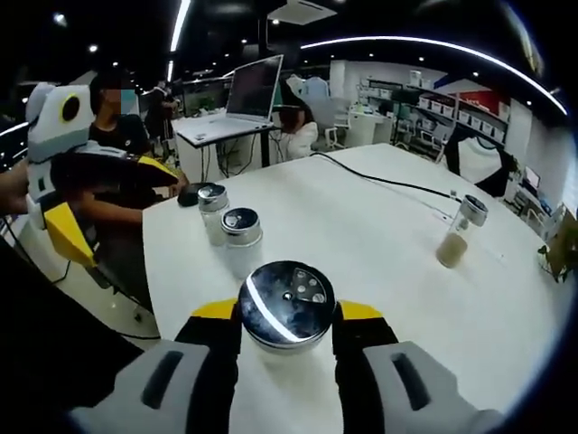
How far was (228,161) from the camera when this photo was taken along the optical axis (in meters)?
2.26

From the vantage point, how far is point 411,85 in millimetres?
3079

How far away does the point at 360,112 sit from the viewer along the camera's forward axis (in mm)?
3028

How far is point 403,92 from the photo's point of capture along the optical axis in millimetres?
2404

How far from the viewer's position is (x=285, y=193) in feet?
1.41

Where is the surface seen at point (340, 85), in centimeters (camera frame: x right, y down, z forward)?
(161.5, -398.3, 462.6)

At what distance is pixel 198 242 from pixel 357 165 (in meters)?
0.54

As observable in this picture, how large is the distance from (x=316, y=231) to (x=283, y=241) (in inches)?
2.44

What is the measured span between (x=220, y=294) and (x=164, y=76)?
529.9 cm

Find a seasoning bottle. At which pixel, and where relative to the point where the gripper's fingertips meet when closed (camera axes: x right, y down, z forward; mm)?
(287, 306), offset (-11, -6, -32)

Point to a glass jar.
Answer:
(459, 232)

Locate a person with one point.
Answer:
[118, 135]

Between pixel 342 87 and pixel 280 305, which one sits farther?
pixel 342 87

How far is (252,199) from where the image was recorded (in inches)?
16.09

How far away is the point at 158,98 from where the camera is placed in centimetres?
226.6

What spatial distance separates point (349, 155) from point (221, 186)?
1.866 feet

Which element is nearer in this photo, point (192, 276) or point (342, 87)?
point (192, 276)

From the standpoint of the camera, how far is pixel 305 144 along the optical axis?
2.00 m

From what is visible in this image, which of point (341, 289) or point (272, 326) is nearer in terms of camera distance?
point (272, 326)

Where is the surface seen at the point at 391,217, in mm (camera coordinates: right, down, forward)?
(221, 2, 359)
